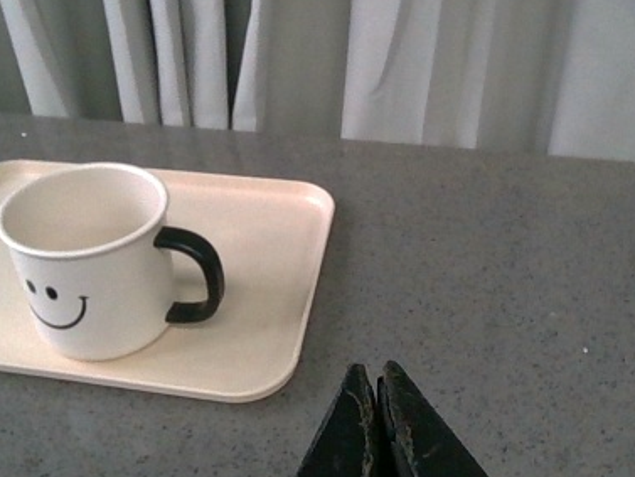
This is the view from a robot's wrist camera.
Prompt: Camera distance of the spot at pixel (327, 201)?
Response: Approx. 53 cm.

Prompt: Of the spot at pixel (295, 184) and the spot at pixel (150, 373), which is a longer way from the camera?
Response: The spot at pixel (295, 184).

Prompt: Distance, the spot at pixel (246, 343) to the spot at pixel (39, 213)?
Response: Approx. 15 cm.

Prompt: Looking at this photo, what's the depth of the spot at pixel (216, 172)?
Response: Approx. 59 cm.

